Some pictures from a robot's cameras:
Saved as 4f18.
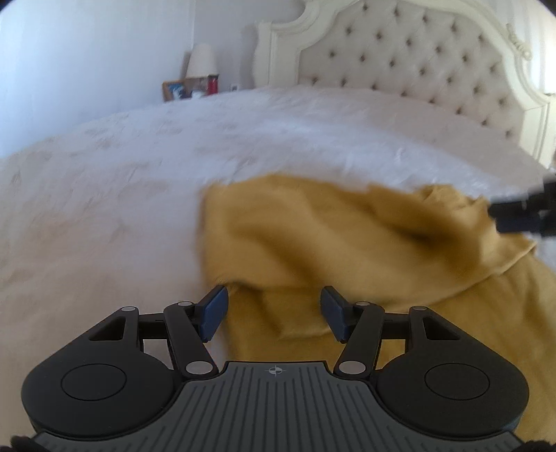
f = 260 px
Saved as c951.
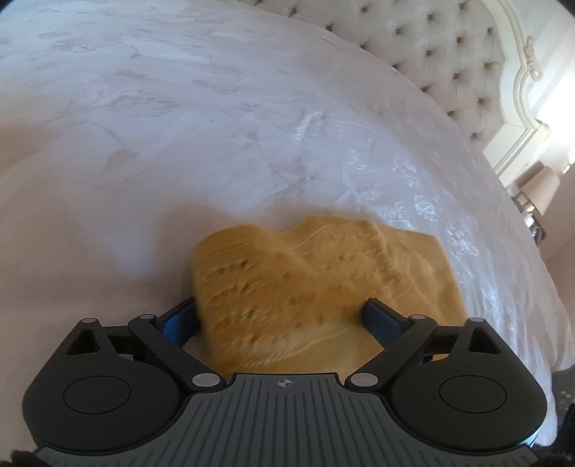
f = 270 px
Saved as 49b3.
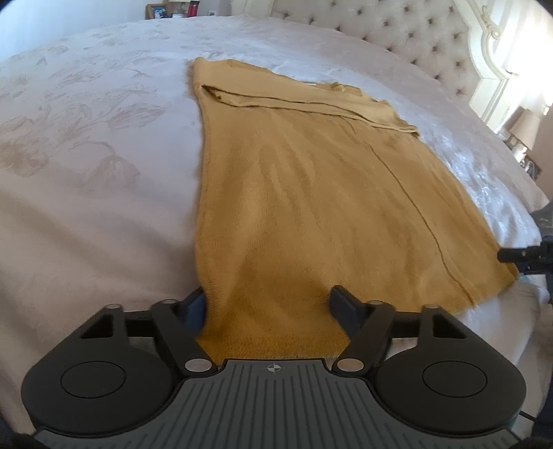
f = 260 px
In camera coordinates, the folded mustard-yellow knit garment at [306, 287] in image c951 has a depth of 127 millimetres.
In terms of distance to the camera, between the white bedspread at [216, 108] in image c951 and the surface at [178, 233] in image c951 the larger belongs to the white bedspread at [216, 108] in image c951.
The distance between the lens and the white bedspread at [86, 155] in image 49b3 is 156 millimetres.
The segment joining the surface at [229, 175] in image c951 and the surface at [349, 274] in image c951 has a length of 113 millimetres.
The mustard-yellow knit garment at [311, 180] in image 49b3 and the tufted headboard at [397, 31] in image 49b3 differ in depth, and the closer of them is the mustard-yellow knit garment.
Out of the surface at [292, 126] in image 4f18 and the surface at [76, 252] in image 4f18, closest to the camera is the surface at [76, 252] in image 4f18.
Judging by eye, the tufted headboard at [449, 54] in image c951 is 728 millimetres from the camera.
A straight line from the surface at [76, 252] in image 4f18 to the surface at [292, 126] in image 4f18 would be 526 millimetres long.
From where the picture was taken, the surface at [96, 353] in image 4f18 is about 54 millimetres away.
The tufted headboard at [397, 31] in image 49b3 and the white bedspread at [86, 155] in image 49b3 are 1548 millimetres apart.
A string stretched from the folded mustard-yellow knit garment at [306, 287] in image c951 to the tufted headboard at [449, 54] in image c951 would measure 1183 millimetres.
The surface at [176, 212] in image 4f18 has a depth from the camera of 231 millimetres.
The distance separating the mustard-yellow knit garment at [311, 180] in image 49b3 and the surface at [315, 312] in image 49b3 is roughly 114 millimetres.
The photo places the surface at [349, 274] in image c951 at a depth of 148 millimetres.
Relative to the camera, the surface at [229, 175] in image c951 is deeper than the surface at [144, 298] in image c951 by 80 millimetres.
